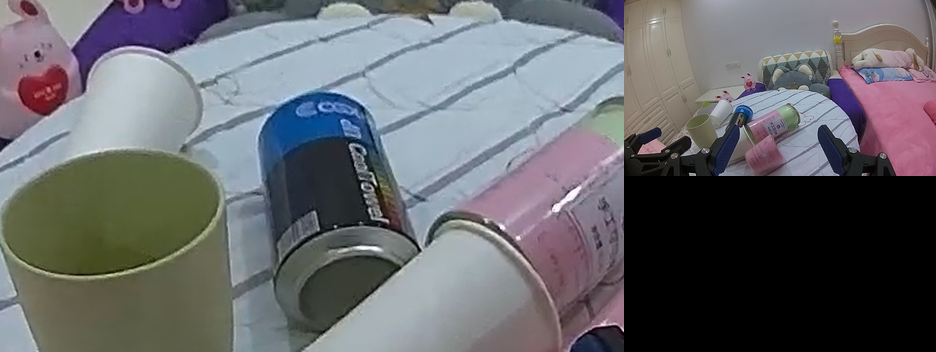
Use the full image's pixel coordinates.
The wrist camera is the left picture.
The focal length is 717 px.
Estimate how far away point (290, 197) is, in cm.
31.5
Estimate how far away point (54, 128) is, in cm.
48.3
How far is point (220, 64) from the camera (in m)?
0.537
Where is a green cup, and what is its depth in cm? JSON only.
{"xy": [121, 292], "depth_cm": 20.6}
